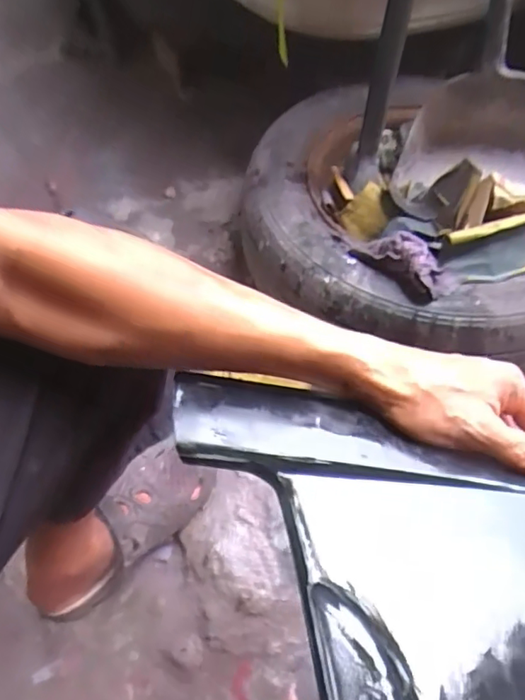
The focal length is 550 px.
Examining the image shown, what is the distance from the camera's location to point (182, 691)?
63.5cm

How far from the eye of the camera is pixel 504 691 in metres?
0.358

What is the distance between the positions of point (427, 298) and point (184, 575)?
461 mm

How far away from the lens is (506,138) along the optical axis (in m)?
0.860

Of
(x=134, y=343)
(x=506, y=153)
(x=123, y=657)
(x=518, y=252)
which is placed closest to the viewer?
(x=134, y=343)

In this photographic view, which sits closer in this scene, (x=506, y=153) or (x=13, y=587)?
(x=13, y=587)

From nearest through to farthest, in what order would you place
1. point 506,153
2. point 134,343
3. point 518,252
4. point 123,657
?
point 134,343
point 123,657
point 518,252
point 506,153

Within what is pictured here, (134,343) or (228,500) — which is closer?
(134,343)

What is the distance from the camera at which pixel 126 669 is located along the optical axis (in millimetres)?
651

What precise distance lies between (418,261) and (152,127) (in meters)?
0.878

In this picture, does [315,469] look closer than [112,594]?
Yes

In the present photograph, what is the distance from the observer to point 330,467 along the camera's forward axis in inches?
13.66

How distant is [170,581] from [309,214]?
51.7cm

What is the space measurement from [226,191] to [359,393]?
2.528 feet

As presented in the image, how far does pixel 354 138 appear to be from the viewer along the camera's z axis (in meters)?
0.835

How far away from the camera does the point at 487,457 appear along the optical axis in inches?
13.84

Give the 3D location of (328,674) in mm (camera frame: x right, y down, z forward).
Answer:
(35, 170, 290)

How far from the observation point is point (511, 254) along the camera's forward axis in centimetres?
73.6

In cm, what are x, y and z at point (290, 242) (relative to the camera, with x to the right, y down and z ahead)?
(3.8, -14.6, 75.3)

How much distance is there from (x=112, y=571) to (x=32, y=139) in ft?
3.755

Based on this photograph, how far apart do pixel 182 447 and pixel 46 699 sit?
497mm

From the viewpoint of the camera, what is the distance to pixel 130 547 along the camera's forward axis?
0.663 m

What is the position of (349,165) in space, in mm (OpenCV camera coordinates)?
(134, -285, 857)
